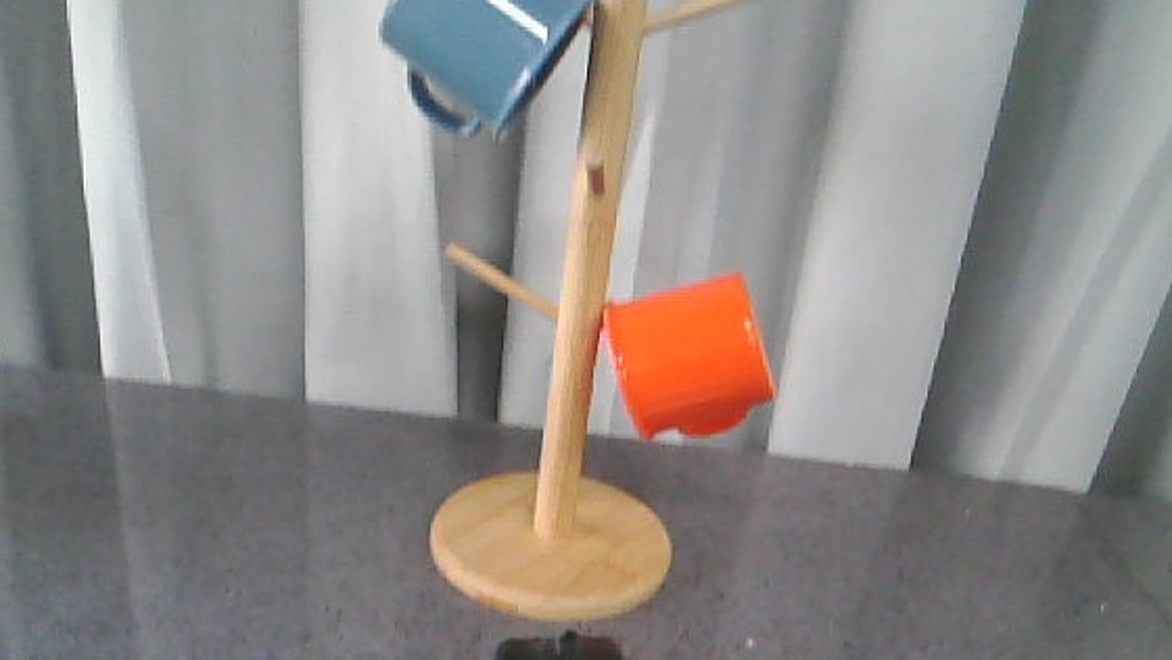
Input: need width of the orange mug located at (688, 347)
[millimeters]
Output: 67 mm
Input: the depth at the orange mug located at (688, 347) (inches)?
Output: 18.6 in
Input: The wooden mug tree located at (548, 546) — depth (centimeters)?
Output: 54.6 cm
